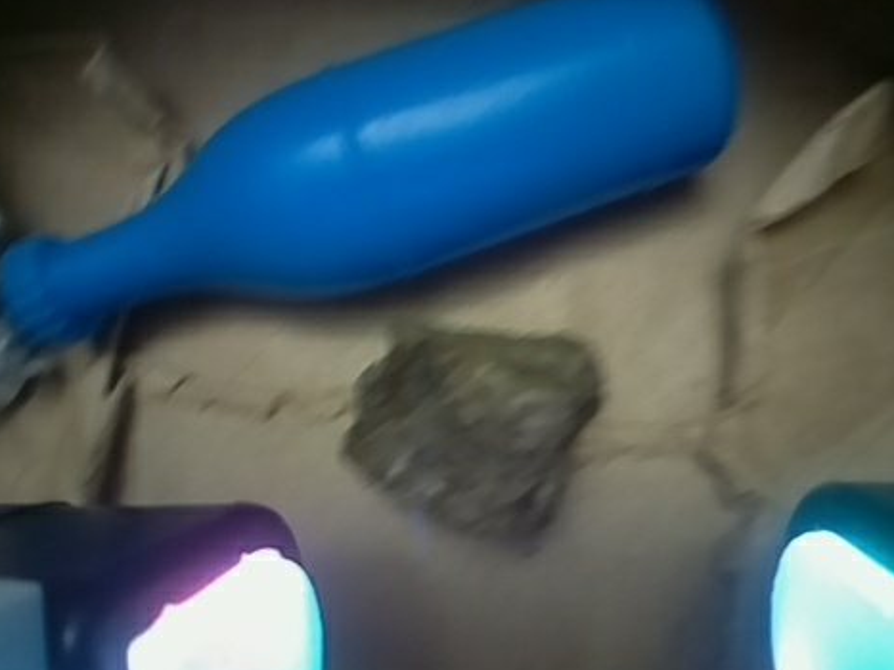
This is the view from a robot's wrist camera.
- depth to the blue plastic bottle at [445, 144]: 8.7 cm.
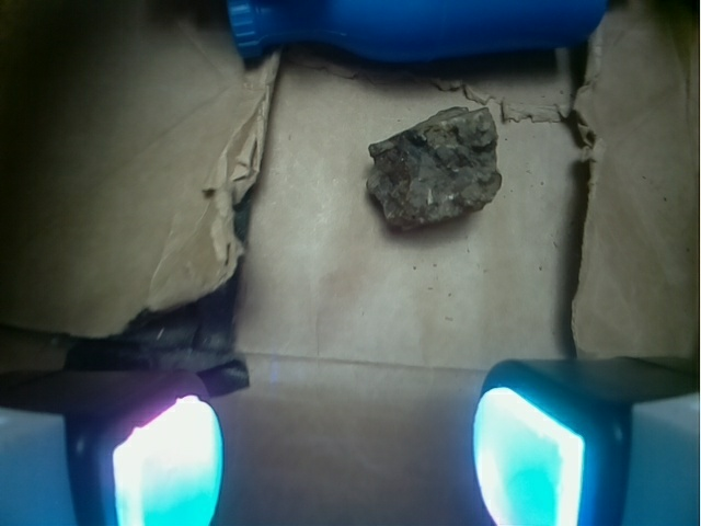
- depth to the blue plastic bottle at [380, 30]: 9.7 cm.
